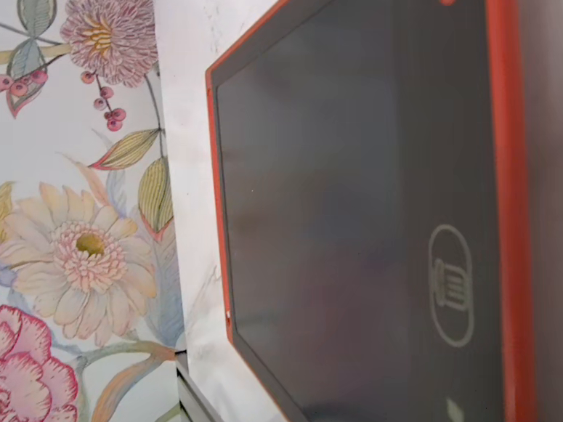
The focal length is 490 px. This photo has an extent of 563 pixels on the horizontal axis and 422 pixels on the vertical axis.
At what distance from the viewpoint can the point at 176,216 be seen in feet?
1.340

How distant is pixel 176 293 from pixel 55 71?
0.212 m

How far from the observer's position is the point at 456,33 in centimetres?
7.4

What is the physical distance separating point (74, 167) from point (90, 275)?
0.090 metres

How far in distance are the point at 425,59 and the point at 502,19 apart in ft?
0.061

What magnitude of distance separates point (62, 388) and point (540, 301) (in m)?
0.453

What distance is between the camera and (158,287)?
19.08 inches

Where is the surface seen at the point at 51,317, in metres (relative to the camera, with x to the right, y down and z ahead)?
(-0.193, 0.084, 0.453)

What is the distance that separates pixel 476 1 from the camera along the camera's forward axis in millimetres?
69

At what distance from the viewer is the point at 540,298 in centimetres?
9.2

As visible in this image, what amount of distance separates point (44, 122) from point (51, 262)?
0.368ft

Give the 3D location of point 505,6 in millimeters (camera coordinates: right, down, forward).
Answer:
(32, -27, 65)

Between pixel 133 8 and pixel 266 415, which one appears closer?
pixel 266 415

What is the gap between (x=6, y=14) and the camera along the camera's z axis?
1.417ft

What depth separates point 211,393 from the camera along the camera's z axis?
14.23 inches

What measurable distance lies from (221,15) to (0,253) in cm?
29.7

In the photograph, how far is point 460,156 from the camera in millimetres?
76

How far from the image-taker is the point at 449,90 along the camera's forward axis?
0.077 meters

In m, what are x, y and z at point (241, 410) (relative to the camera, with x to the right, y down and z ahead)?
(-0.021, 0.108, 0.294)
